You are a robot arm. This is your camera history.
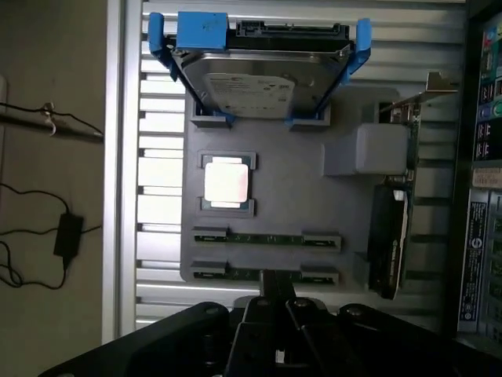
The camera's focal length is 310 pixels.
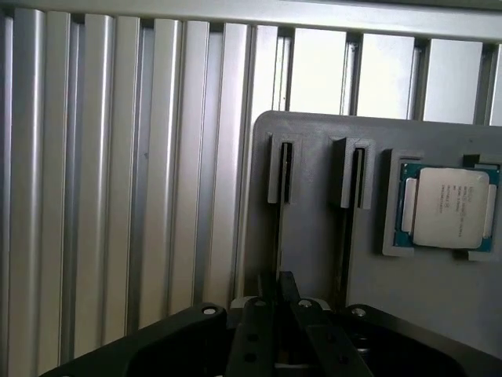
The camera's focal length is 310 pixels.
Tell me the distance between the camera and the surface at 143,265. approx. 7.3 in
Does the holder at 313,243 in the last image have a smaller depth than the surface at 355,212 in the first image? yes
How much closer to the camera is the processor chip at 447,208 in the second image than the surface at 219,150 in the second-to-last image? 5.7 in
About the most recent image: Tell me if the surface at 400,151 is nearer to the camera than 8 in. yes
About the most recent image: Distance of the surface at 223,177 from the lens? approx. 7.2 in
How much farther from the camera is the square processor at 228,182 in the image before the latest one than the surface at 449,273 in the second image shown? 5.0 in
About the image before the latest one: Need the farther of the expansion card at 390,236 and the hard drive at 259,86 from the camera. the expansion card
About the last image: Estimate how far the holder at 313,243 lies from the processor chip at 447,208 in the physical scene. approx. 2.8 in
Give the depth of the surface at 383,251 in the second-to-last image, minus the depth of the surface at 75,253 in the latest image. 2.7 in
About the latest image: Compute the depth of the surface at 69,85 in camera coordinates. approx. 7.1 in
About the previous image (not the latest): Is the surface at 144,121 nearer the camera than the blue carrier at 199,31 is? no
